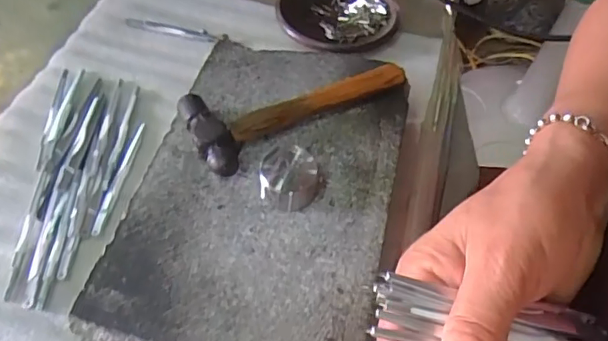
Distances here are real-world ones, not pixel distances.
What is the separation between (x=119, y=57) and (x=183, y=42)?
58 mm

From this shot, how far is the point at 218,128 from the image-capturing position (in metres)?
0.321

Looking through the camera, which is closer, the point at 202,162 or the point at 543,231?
the point at 543,231

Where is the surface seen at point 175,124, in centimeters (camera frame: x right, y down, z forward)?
(-8.5, -3.1, 34.3)

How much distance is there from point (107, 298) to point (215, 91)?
160mm

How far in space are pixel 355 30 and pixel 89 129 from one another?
0.253 metres

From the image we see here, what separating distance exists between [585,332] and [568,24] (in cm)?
81.1

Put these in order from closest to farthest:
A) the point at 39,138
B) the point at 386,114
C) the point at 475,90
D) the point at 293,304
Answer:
the point at 293,304 → the point at 386,114 → the point at 39,138 → the point at 475,90

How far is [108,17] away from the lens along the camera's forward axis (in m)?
0.500

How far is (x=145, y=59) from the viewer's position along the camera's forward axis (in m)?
0.464

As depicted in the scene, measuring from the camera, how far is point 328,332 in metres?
0.269

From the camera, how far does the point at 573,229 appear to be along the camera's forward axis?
0.221 metres

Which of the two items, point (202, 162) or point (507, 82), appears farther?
point (507, 82)

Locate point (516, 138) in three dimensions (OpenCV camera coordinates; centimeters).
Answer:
(44.4, -6.8, 108.7)

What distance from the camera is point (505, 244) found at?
20.3 cm

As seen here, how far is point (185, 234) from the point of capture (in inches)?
11.69

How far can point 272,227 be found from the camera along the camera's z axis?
0.304 m

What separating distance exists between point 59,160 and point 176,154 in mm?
112

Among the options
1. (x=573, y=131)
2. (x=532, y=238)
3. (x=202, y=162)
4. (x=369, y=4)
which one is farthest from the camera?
(x=369, y=4)

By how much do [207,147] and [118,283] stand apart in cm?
9.2

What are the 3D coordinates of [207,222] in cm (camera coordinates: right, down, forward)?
(-5.6, 3.0, 30.3)

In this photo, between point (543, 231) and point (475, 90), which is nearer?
point (543, 231)

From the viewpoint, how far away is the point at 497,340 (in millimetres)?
196
